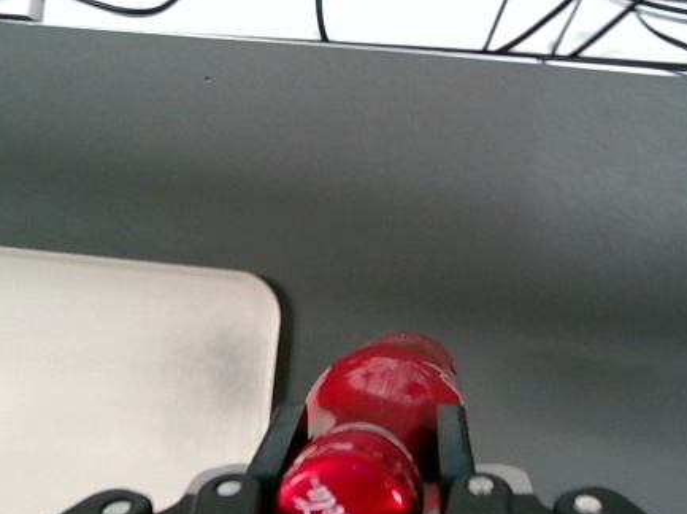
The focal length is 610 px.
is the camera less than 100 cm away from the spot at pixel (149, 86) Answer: Yes.
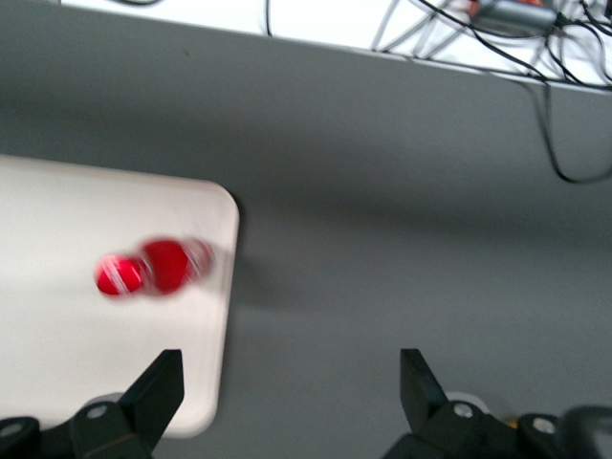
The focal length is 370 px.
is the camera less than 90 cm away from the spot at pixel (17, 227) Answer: Yes.
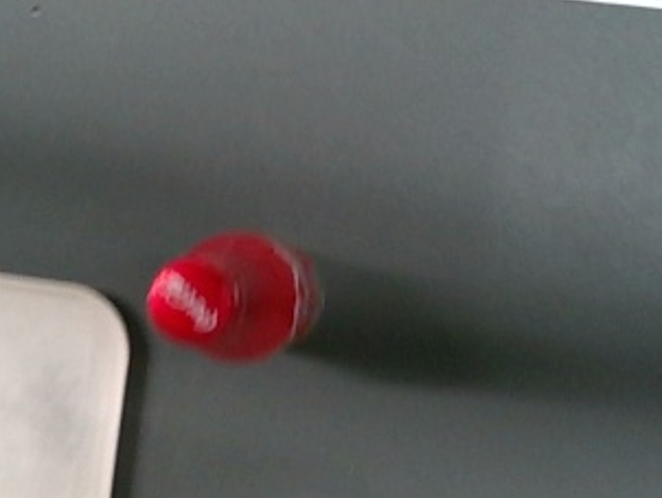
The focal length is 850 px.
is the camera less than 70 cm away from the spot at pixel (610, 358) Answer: Yes.
